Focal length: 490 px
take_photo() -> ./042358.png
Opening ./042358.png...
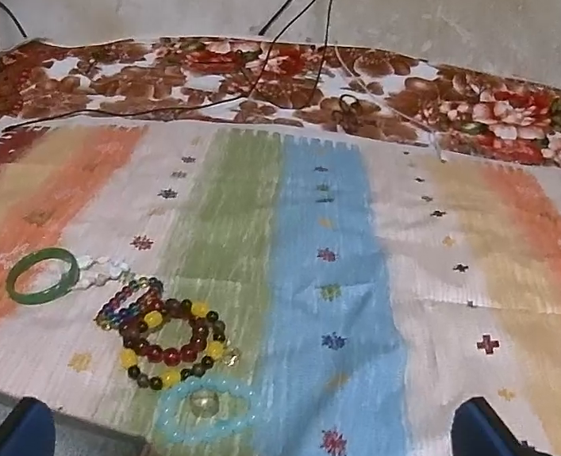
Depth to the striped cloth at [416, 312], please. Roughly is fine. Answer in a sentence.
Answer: The striped cloth at [416, 312] lies at roughly 423 mm from the camera.
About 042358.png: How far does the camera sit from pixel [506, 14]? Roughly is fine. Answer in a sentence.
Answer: From the look of it, pixel [506, 14] is 1023 mm from the camera.
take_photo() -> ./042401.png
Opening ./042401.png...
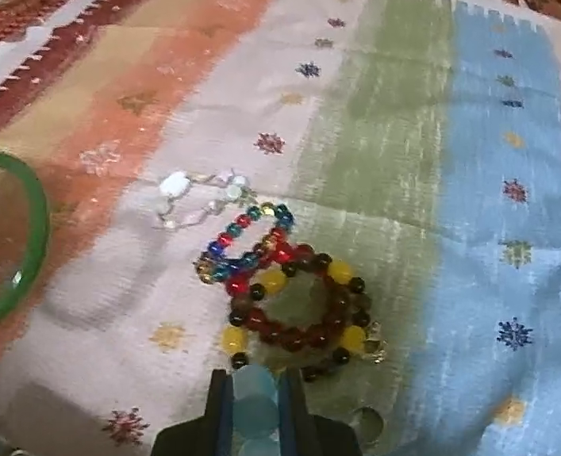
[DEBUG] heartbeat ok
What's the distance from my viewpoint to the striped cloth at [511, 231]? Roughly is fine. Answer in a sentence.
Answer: Along the camera's viewing axis, the striped cloth at [511, 231] is 308 mm out.
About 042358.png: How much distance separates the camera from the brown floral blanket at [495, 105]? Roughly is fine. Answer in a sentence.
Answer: The photo places the brown floral blanket at [495, 105] at a depth of 953 mm.
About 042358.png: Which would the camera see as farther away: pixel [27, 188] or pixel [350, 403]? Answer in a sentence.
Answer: Measured from the camera, the farther of pixel [27, 188] and pixel [350, 403] is pixel [27, 188].
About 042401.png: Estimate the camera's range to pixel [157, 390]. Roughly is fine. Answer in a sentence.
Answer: The range from the camera to pixel [157, 390] is 246 mm.
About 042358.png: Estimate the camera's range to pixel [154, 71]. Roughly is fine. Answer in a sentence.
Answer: From the look of it, pixel [154, 71] is 1028 mm from the camera.
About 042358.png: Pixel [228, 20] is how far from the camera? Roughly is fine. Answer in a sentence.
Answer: Measured from the camera, pixel [228, 20] is 1140 mm away.
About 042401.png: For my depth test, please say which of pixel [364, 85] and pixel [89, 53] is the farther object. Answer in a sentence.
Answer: Out of pixel [364, 85] and pixel [89, 53], the one further from the camera is pixel [89, 53].
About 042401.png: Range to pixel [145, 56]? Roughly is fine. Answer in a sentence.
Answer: In camera coordinates, pixel [145, 56] has a depth of 484 mm.
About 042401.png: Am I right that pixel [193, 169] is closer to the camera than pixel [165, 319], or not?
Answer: no
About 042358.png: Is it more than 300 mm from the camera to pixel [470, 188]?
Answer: yes
